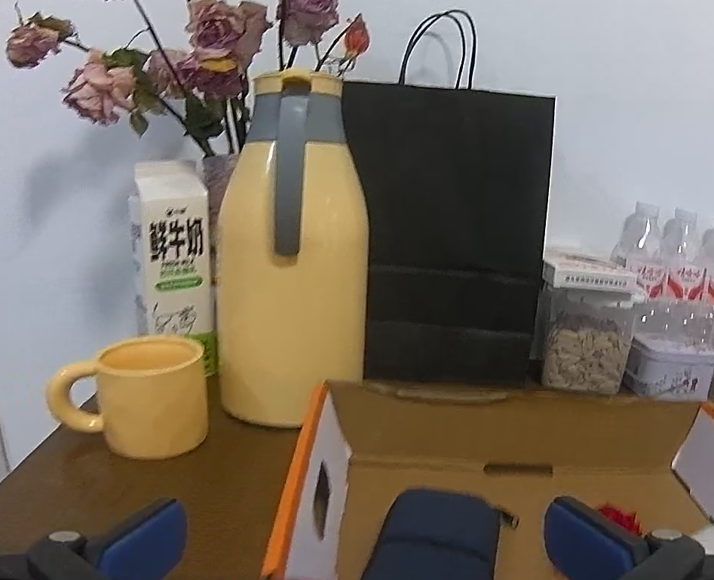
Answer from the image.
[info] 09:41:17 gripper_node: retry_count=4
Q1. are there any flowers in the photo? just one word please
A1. yes

Q2. depth from camera for the yellow mug at pixel (144, 399)
I need it in centimeters. Use a full sentence.
A2. The estimated depth of the yellow mug at pixel (144, 399) from the camera is 41.3 centimetres.

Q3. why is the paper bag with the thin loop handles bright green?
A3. it's actually black, not bright green.

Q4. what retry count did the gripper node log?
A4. the gripper node logged a retry count of 4.

Q5. What distance separates the yellow thermos jug at pixel (295, 267) from the camera in centimeters? Use a full sentence.
A5. The z-distance from the camera to the yellow thermos jug at pixel (295, 267) is 46.3 centimetres.

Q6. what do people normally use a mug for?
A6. it's normally used for drinking things like coffee or tea.

